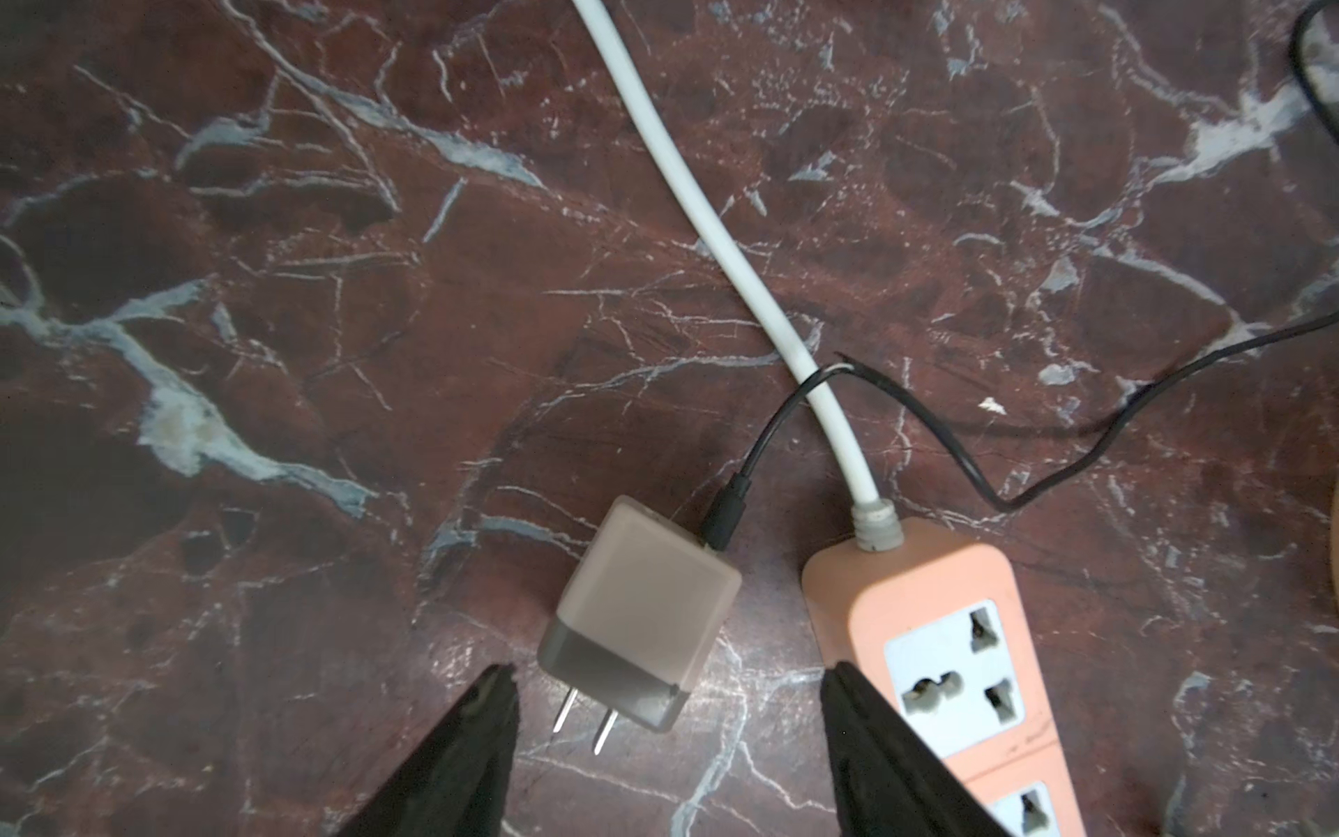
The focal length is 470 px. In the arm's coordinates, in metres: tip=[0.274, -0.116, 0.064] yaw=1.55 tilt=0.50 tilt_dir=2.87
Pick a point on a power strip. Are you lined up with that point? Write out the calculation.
Power strip: pixel (935, 579)
Where the gripper would land: (652, 623)
Gap right in the picture ≈ 0.075 m
Gap up in the picture ≈ 0.010 m
Picture right, in the arm's axes = (cos(yaw), sin(yaw)) = (cos(1.55), sin(1.55)) = (0.021, 1.000)
Picture up, in the arm's axes = (-sin(yaw), cos(yaw)) = (-1.000, 0.021)
Move = gap right * picture right + gap up * picture up = 0.075 * (0.021, 1.000) + 0.010 * (-1.000, 0.021) = (-0.008, 0.075) m
Goal = tip + move = (0.274, -0.116) + (-0.008, 0.075) = (0.266, -0.041) m
Distance to move = sqrt((-0.008)^2 + 0.075^2) = 0.075 m
Lined up (within 0.02 m)? 0.075 >= 0.02, so no
